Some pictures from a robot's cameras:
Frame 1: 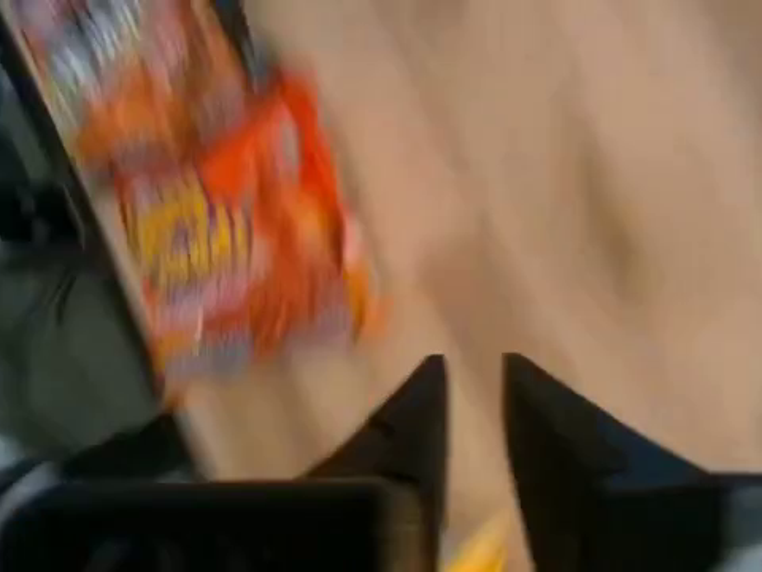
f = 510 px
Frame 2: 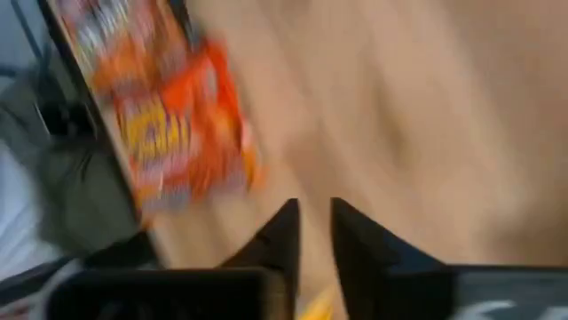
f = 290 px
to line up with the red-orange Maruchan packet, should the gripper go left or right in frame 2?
left
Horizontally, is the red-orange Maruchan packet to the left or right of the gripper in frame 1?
left
